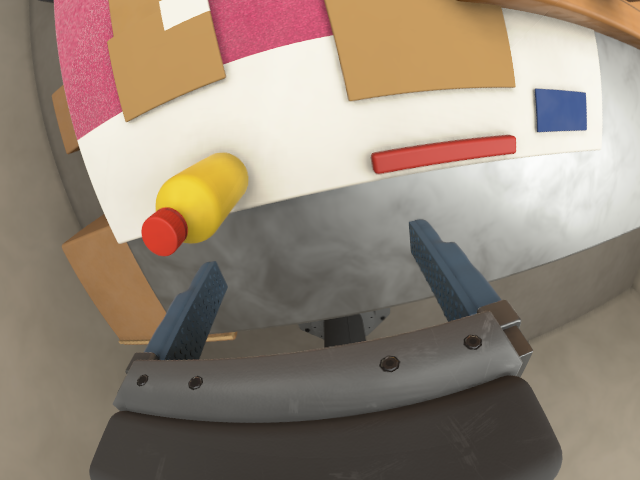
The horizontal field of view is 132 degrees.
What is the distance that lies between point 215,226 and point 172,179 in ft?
0.146

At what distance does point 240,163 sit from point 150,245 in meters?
0.125

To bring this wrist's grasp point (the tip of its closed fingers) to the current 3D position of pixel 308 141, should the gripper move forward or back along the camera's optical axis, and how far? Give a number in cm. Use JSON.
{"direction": "forward", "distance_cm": 8.8}

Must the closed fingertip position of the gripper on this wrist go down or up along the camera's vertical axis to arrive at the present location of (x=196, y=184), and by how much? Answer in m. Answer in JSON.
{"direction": "up", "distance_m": 0.045}

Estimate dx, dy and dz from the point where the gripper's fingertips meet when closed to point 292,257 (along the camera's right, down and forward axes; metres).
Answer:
(-0.027, 0.010, 0.159)

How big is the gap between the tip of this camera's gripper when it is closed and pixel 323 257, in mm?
160

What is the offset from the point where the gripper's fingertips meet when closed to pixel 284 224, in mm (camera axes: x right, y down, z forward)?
(-33, -26, 140)

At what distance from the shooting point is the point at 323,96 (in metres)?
0.223

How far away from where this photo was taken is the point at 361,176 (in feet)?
0.847

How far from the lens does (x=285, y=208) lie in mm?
285

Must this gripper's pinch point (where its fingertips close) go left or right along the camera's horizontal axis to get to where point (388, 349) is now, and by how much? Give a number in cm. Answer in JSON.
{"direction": "right", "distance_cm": 2.1}

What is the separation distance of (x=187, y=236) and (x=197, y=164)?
0.206 ft

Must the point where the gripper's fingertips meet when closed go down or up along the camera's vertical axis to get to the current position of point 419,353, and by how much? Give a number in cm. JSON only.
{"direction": "down", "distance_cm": 1.7}

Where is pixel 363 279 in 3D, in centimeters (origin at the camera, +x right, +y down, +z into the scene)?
(5.2, 4.7, 32.8)

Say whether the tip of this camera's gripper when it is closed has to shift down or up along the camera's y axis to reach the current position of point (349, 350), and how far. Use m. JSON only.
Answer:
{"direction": "down", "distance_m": 0.018}

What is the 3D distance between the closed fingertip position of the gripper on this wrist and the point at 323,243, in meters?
0.151

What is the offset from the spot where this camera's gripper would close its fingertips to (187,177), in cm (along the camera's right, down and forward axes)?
(-8.3, -5.1, 1.1)

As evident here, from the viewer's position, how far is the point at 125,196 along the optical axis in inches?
10.30

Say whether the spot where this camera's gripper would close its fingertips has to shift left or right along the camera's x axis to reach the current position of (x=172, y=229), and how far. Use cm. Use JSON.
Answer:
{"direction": "left", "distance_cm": 7.7}

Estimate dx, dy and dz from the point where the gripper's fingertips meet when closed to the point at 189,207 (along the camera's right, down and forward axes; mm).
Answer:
(-77, -30, 6)
